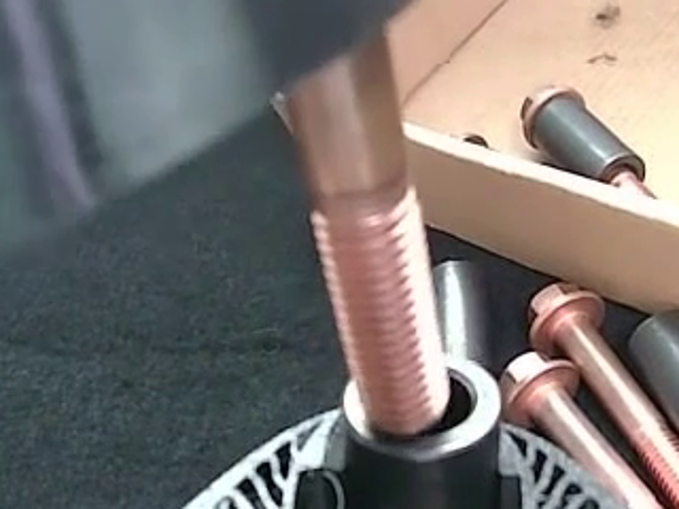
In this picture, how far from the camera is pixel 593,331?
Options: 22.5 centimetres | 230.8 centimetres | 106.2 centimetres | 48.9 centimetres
22.5 centimetres

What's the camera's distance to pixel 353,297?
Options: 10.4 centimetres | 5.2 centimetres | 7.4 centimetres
10.4 centimetres

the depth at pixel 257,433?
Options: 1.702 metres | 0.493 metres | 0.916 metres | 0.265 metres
0.265 metres

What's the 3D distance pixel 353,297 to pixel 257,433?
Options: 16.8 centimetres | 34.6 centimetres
16.8 centimetres

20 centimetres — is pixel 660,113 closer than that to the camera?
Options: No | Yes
No

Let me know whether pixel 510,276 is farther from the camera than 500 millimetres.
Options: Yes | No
No

